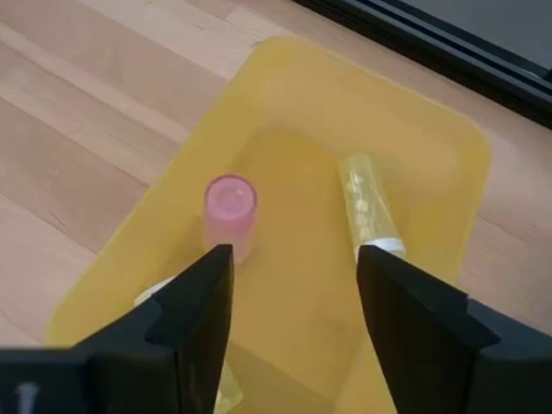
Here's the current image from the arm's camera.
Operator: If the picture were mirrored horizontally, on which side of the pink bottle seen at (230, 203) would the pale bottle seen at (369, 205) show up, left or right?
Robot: Left.
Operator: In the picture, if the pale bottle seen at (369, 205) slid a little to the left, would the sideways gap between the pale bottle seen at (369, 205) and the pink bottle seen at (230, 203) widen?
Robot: No.
